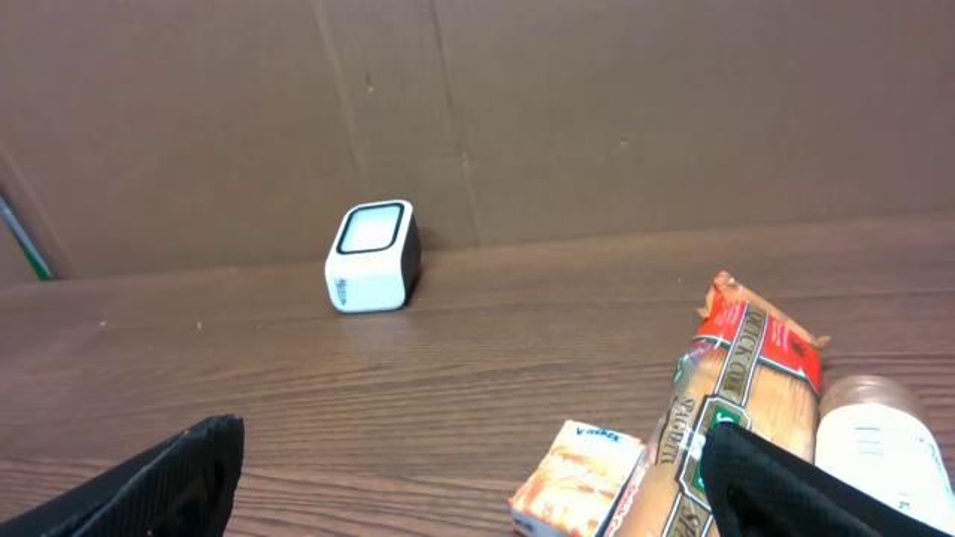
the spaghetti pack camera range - 28 centimeters.
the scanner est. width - 11 centimeters.
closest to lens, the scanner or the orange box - The orange box.
